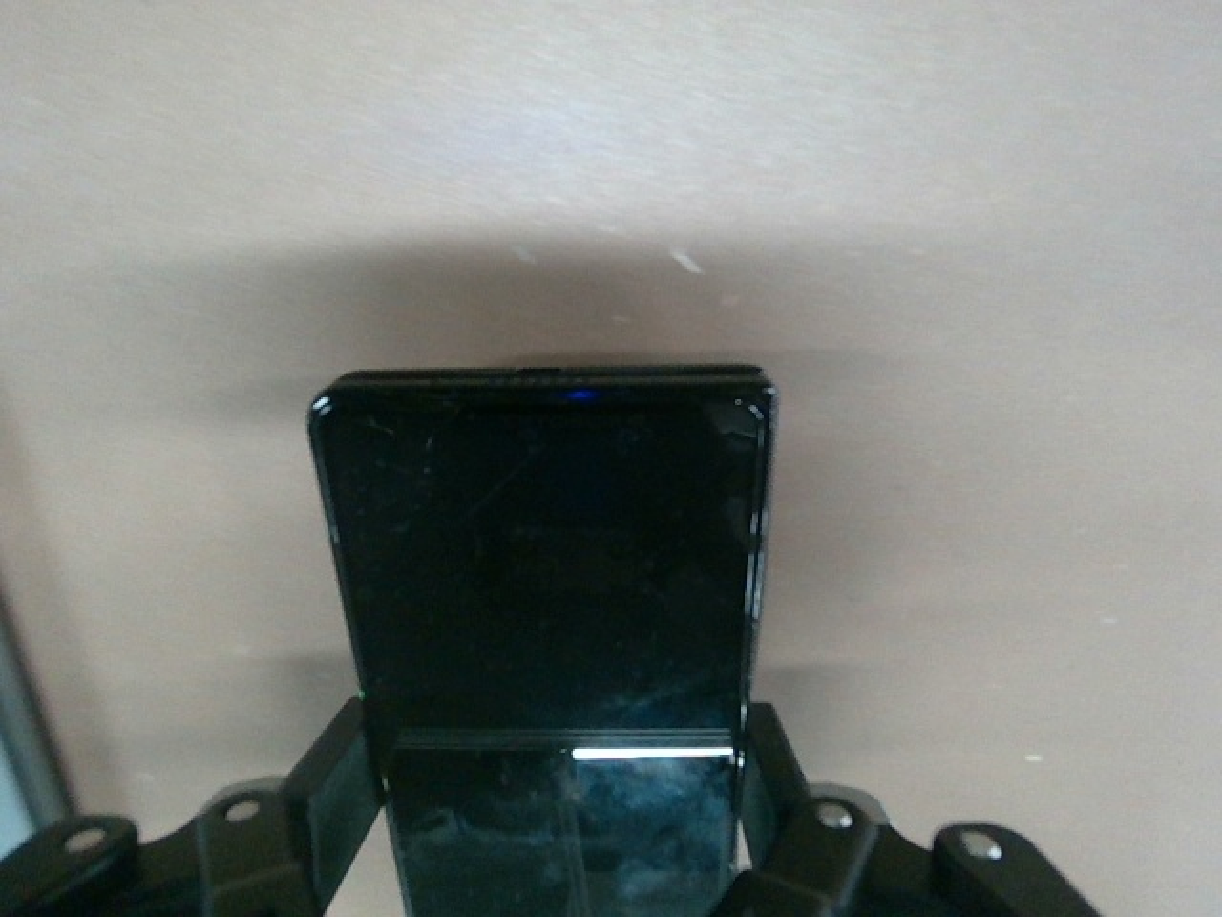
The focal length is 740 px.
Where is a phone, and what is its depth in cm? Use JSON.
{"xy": [548, 530], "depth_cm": 11.5}
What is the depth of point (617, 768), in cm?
13.2
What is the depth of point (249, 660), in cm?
15.4
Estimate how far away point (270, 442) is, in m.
0.140
